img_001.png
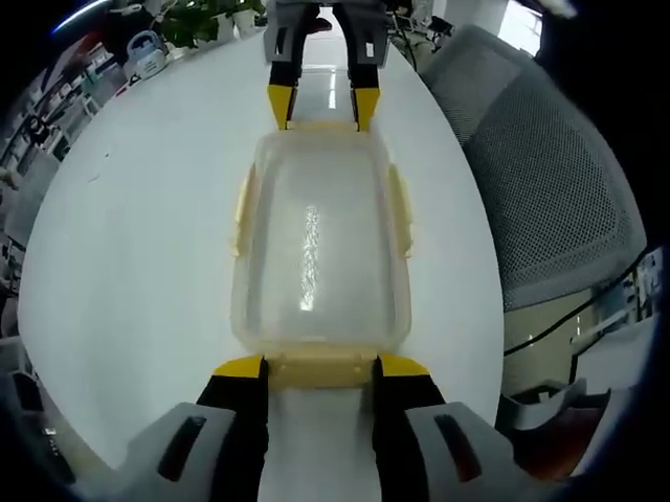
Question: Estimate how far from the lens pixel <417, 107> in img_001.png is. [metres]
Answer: 0.24 m

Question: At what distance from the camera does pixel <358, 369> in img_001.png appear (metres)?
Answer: 0.11 m

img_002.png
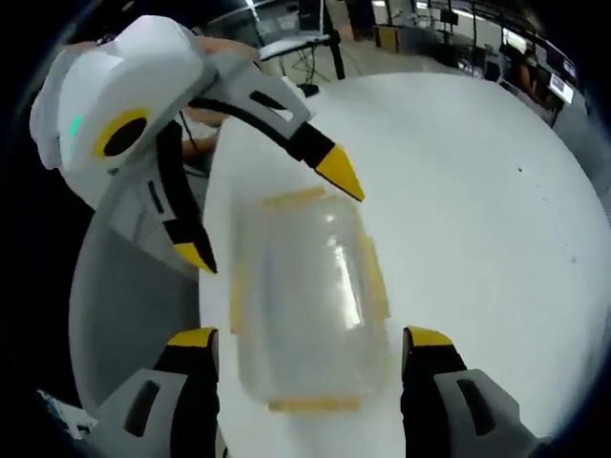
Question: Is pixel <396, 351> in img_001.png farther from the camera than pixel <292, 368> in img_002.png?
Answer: No

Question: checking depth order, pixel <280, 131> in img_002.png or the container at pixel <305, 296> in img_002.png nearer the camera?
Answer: Pixel <280, 131> in img_002.png

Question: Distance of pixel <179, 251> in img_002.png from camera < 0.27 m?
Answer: Yes

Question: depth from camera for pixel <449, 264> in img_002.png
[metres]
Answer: 0.19 m

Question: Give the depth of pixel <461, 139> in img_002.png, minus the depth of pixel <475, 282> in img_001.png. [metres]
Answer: 0.11 m

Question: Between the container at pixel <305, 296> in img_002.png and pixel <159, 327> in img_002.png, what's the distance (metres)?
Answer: 0.20 m

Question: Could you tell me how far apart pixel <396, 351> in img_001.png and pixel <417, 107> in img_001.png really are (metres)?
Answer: 0.30 m

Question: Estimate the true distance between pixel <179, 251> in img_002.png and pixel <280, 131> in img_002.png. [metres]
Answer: 0.12 m

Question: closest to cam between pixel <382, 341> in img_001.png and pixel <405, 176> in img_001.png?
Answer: Pixel <382, 341> in img_001.png

